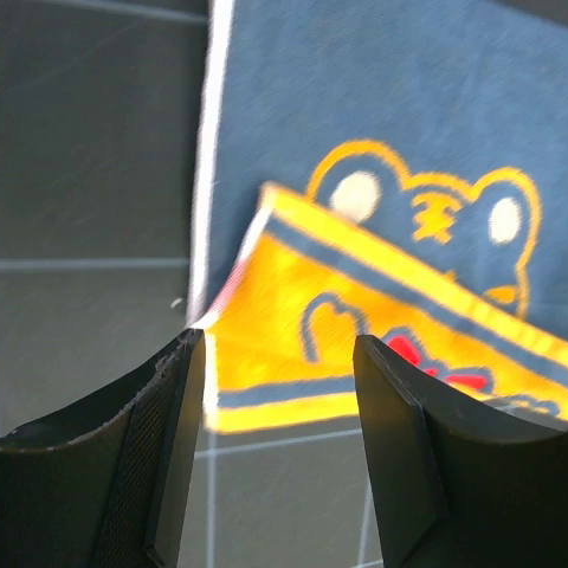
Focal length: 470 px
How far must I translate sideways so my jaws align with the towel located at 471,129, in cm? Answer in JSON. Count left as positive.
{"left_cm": -10.6}
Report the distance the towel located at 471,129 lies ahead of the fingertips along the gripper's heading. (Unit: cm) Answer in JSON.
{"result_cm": 14.9}
